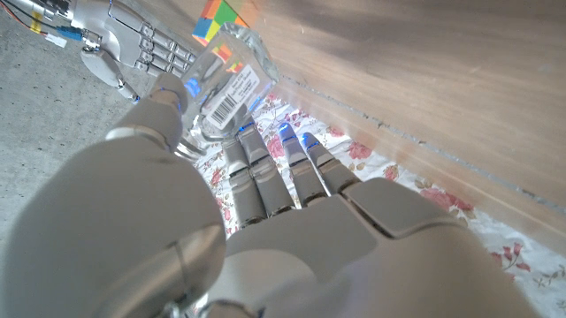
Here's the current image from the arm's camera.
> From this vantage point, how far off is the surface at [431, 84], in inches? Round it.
6 inches.
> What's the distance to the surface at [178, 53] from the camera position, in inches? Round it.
16 inches.
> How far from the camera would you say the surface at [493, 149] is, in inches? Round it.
7 inches.
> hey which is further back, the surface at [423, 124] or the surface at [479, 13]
The surface at [423, 124].
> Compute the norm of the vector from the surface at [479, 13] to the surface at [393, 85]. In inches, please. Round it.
4 inches.
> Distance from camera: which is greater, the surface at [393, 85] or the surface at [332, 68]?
The surface at [332, 68].
